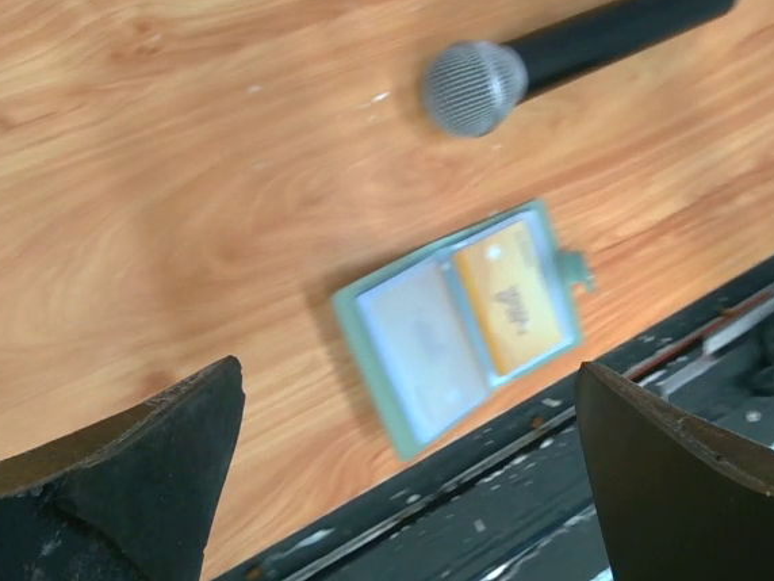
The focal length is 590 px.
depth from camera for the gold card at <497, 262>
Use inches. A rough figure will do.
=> 14 in.
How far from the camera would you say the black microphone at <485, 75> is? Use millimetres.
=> 299 mm.
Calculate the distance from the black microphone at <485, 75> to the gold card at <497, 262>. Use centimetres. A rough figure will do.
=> 11 cm.
